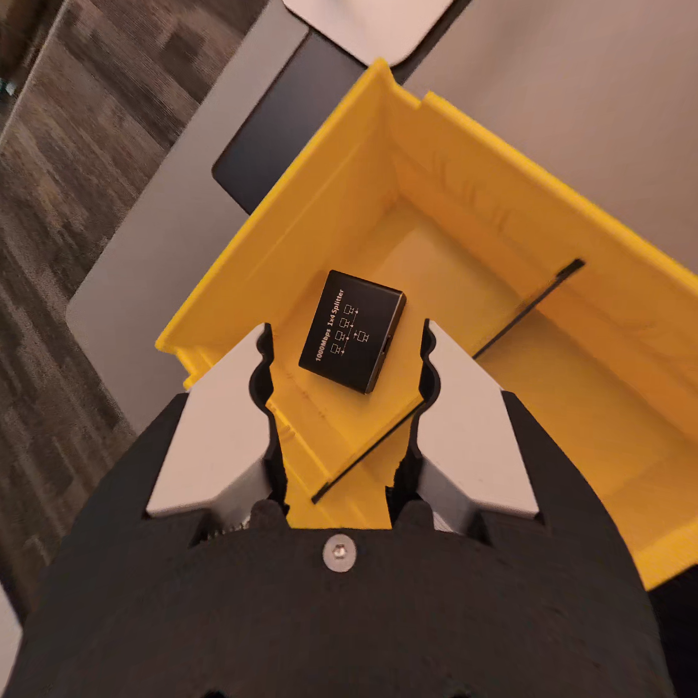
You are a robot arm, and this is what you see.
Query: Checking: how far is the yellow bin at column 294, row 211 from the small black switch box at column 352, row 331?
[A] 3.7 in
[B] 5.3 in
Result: A
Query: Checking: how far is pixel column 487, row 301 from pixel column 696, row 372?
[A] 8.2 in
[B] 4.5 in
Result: B
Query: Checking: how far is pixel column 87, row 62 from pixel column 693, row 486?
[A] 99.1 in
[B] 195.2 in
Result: A
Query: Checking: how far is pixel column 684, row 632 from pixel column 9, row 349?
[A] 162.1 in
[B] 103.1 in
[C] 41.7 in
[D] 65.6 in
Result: B
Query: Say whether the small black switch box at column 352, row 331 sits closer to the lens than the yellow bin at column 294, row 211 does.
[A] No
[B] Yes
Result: A
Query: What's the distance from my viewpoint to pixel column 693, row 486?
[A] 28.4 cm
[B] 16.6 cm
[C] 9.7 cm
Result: B
